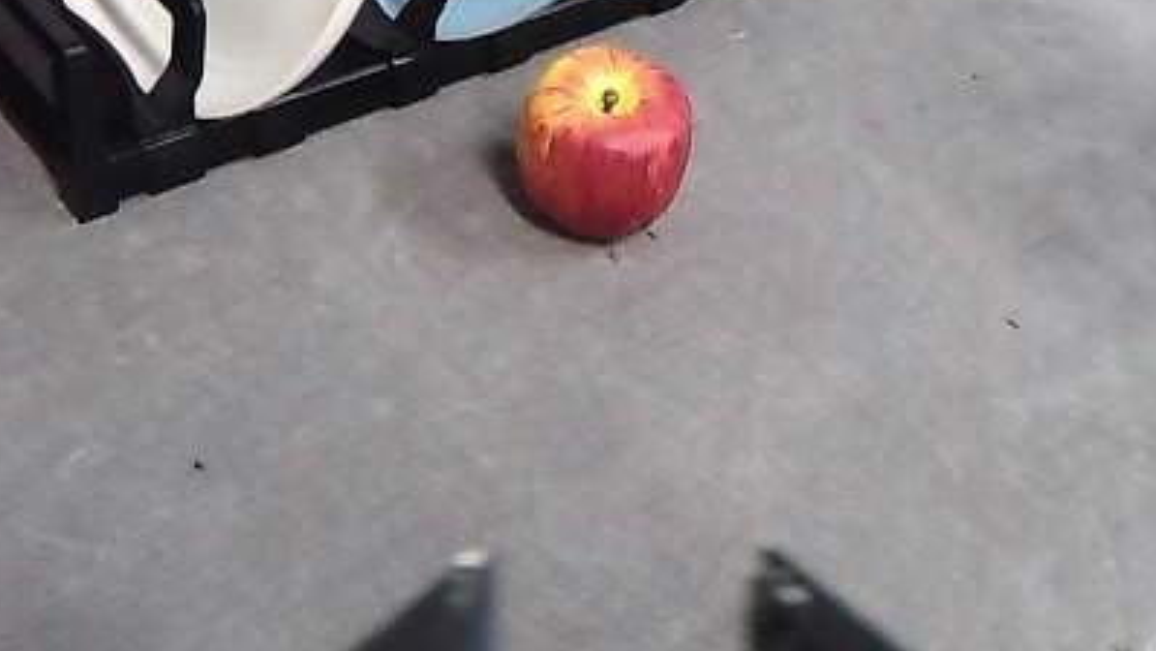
Quick one: depth of the apple?
=> 51.2 centimetres
Give the depth of the rack relative to the camera.
=> 48.8 centimetres
Width of the apple greater than 4.2 centimetres? Write 1 for yes and 0 for no.
=> 1
Measure the straight-line distance from the apple at (608, 117) to the rack at (111, 138).
=> 18.5 centimetres
